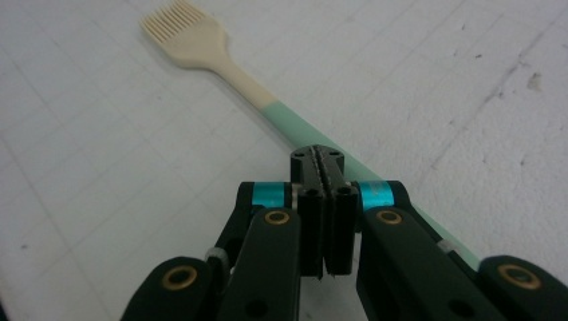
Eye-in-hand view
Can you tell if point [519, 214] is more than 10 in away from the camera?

no

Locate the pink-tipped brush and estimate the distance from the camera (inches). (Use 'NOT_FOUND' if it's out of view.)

NOT_FOUND

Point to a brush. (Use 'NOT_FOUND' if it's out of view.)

[202, 46]

